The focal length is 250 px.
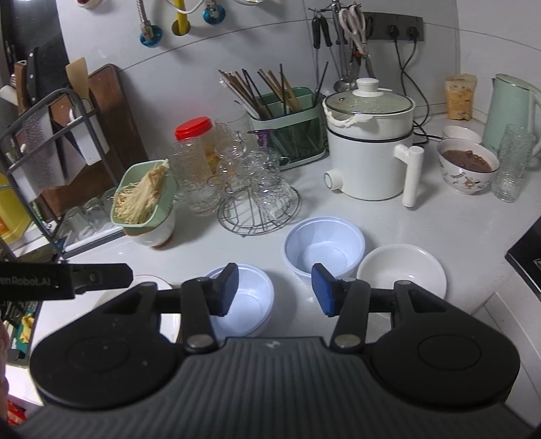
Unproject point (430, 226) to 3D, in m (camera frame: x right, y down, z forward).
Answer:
(0.273, 0.034, 0.375)

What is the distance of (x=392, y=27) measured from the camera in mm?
522

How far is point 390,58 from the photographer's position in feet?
1.932

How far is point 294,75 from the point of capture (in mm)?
575

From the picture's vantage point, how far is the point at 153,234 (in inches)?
16.34

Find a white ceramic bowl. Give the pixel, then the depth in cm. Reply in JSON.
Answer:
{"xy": [402, 270], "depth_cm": 30.9}

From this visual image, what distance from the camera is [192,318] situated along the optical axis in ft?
0.215

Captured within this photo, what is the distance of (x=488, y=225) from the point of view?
33.7 cm

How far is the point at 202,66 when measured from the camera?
0.509 m

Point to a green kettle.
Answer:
(511, 111)

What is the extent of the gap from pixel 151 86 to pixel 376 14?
632 mm

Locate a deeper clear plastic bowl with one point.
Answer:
(325, 250)

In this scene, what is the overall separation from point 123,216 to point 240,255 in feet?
0.805

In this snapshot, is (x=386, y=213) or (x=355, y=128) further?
(x=386, y=213)

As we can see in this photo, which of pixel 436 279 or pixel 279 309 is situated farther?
pixel 279 309

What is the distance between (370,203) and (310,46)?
42.4cm

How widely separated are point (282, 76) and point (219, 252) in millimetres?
351

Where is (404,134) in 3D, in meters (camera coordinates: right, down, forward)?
(0.221, -0.123, 0.368)

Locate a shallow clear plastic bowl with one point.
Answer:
[247, 304]

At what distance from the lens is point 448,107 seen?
27.16 inches

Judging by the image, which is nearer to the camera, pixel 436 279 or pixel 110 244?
pixel 436 279

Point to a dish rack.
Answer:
(54, 136)
